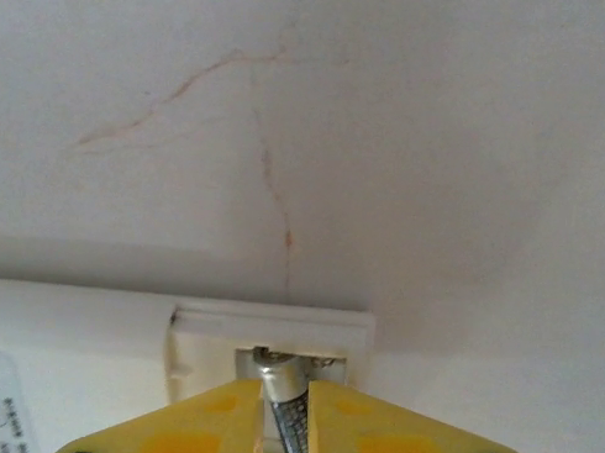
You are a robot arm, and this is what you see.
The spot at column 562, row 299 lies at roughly 9.3 cm from the camera.
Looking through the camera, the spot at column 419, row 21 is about 7.6 cm away.
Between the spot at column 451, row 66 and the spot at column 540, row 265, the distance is 4.0 cm.
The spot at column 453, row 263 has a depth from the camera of 9.2 cm.
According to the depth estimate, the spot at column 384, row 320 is 9.9 cm from the camera.
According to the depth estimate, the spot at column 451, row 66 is 7.9 cm from the camera.
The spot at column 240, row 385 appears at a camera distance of 8.5 cm.
